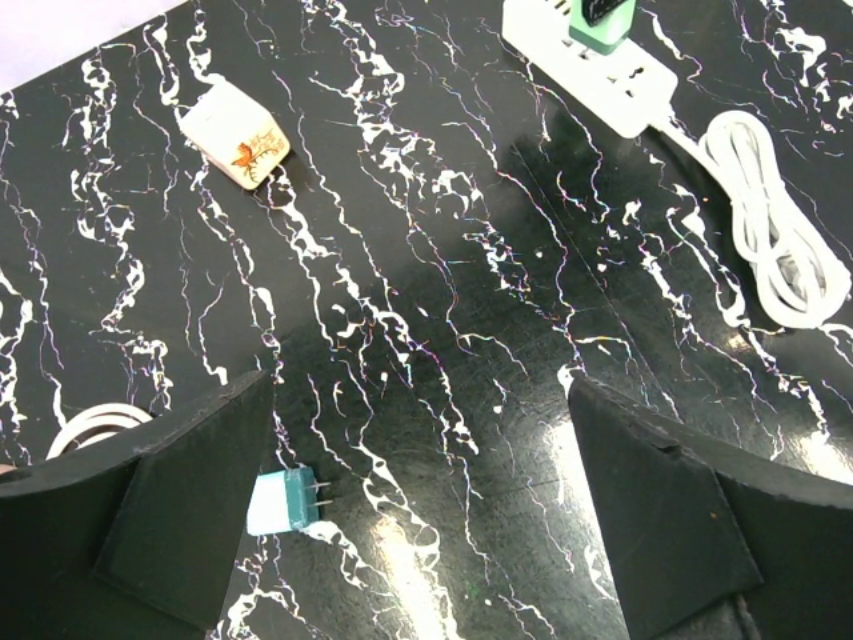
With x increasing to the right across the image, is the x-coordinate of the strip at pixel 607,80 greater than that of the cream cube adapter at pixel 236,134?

Yes.

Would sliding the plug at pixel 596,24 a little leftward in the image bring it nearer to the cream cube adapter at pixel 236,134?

Yes.

